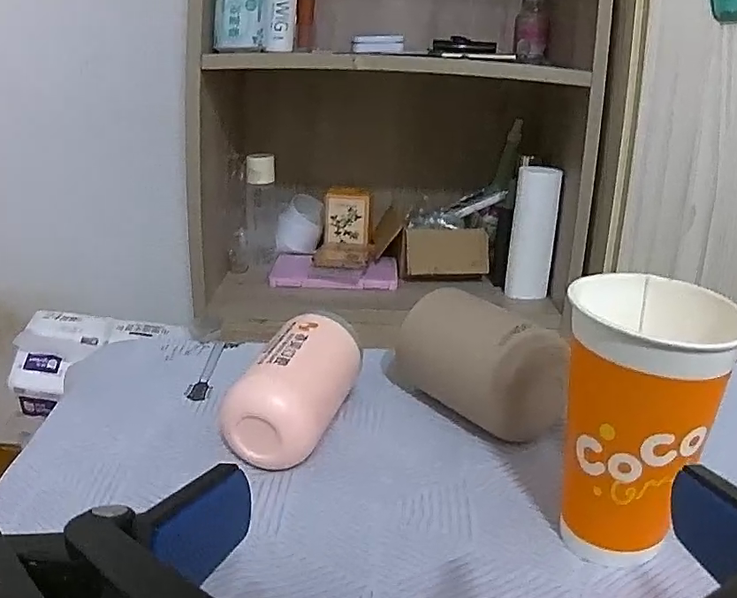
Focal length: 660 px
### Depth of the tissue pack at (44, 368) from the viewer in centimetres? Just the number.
93.1

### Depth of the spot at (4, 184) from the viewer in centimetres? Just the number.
110.9

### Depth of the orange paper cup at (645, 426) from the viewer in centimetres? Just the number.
26.0

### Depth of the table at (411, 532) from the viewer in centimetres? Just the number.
33.0

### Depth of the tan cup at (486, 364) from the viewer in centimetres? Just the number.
39.0

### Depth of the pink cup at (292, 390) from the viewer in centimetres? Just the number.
36.1

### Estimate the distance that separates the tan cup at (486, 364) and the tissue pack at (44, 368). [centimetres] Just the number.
79.2

